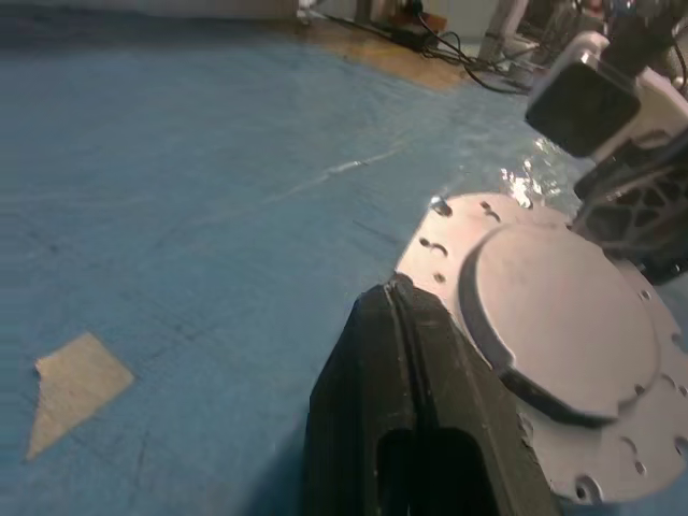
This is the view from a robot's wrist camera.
Along the viewing direction, how far away is the lid @ x=559, y=324?
10.4 centimetres
Work out how far the spot at x=567, y=300 is from the camera's viewpoint.
11.0 centimetres
What's the z-distance of the spot at x=319, y=448 from the camera?
6.3 centimetres
